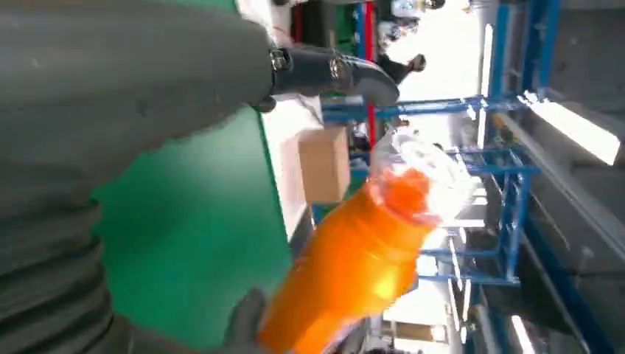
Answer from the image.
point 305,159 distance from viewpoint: 101.6 cm
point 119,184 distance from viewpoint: 36.8 cm
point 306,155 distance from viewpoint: 101.0 cm
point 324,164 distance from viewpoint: 100.7 cm
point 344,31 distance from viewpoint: 222.1 cm
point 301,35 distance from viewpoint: 95.0 cm
